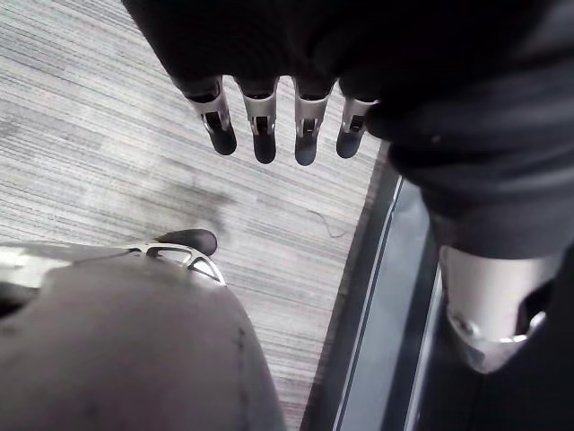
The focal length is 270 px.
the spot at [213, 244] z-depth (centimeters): 56
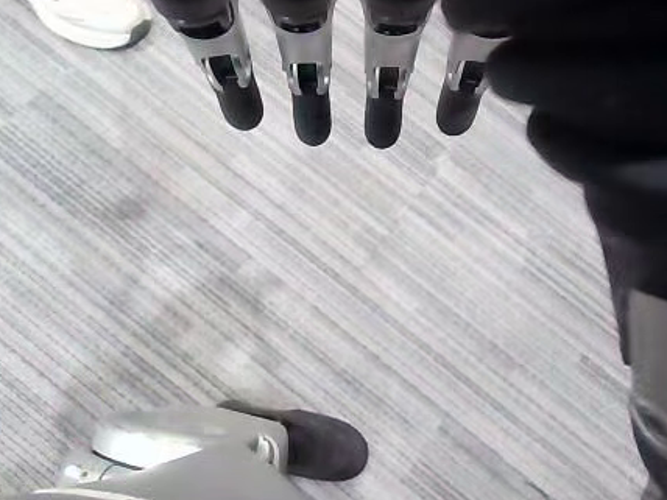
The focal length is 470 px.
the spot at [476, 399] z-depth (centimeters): 59
